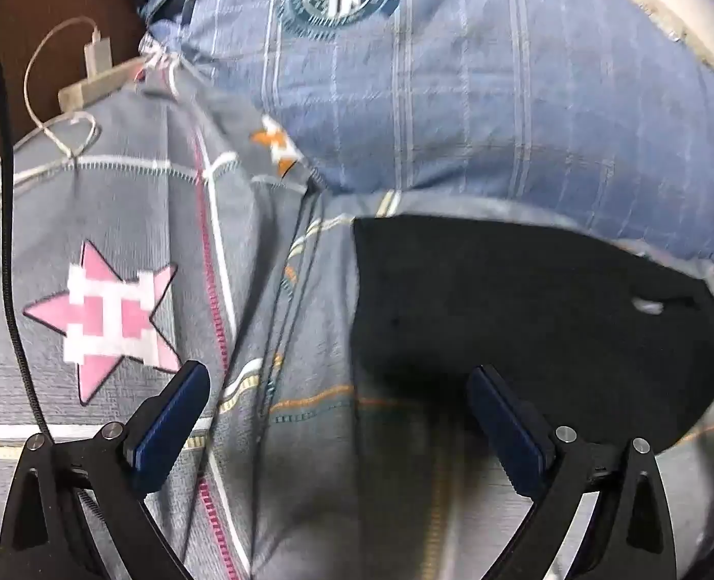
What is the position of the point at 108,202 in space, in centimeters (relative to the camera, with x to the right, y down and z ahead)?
(-17.0, -6.0, 16.1)

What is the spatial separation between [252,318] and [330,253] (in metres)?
0.105

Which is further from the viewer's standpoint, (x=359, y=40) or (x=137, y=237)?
(x=359, y=40)

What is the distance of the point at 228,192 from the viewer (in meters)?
0.231

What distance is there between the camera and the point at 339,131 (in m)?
0.338

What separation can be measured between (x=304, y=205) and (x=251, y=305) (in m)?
0.176

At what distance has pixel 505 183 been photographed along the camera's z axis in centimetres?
36.2

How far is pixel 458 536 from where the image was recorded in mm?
124

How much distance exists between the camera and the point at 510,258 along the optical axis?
28.5cm

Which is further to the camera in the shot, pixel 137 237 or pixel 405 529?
pixel 137 237

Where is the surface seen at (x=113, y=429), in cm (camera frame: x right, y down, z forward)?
(-6.6, 3.9, 6.1)

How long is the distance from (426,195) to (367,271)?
6.93 inches

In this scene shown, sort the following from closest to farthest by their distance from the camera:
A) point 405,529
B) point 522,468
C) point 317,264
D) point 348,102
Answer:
1. point 522,468
2. point 405,529
3. point 317,264
4. point 348,102

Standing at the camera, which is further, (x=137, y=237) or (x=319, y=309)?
(x=319, y=309)

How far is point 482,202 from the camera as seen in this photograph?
0.368 m

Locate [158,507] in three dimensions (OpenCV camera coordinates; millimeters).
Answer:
(-98, 112, 108)

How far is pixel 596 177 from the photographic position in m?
0.335

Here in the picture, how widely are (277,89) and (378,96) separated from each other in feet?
0.392

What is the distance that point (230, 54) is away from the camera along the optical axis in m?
0.285

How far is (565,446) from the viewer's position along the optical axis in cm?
6.2

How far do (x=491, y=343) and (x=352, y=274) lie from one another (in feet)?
0.412

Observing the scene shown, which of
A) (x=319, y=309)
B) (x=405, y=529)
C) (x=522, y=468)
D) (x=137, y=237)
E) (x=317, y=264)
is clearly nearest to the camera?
(x=522, y=468)

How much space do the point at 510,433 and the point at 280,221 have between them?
0.276 m
